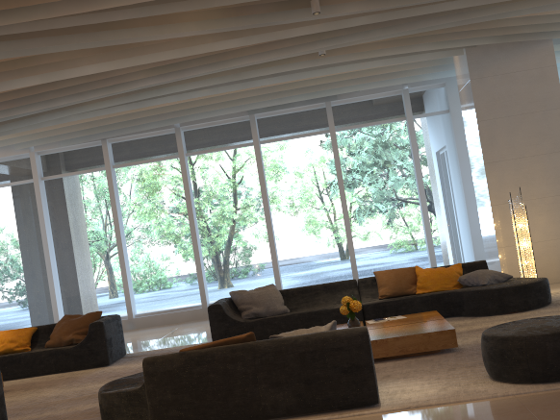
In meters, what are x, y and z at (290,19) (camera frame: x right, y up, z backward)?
(0.10, 1.97, -8.83)

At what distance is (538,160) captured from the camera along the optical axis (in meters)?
12.5

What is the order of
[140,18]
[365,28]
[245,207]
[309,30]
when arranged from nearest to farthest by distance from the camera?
[140,18], [309,30], [365,28], [245,207]

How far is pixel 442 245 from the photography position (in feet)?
50.0

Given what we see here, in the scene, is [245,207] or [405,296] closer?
[405,296]

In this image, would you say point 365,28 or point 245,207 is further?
point 245,207

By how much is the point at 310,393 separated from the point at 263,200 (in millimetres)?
9311

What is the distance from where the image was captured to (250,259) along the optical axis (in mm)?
15495

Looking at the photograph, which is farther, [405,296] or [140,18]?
[405,296]

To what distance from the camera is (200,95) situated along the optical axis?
12.6 metres

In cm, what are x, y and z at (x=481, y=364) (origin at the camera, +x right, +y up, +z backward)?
(166, -128, -708)

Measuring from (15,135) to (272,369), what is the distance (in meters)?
10.5

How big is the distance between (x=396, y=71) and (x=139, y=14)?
7284 mm

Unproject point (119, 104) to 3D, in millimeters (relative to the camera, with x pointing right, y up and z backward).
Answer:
(-2288, 1511, -12116)

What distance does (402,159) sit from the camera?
15318 mm

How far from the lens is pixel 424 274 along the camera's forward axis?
10.8m

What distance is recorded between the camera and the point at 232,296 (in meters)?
11.1

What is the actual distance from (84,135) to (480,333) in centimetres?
909

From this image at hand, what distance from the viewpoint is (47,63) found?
9802 millimetres

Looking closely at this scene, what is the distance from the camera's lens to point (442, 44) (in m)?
11.8

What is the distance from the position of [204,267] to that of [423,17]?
7027mm

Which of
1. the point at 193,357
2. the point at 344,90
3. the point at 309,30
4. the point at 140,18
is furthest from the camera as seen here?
the point at 344,90

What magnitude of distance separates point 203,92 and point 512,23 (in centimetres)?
447
